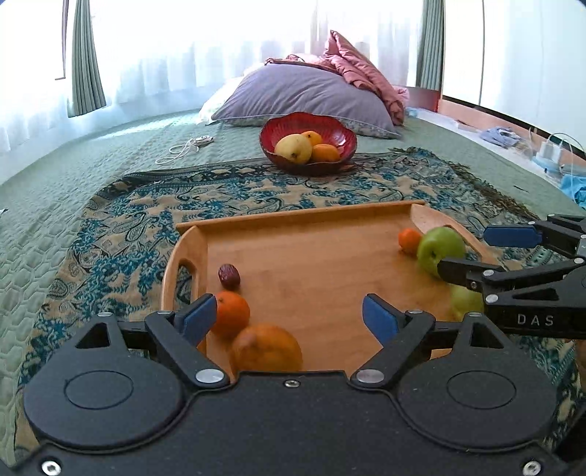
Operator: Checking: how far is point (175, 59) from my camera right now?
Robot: Maybe 1.270 m.
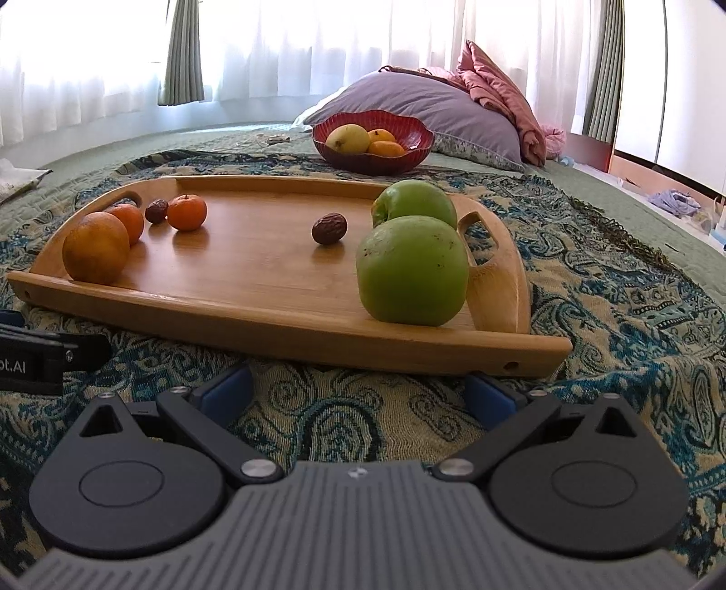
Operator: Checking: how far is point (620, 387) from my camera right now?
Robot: Maybe 0.119 m.
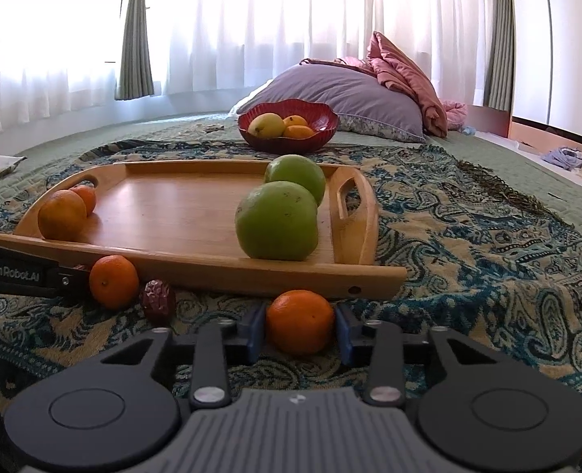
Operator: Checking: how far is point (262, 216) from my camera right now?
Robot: Maybe 0.183 m.
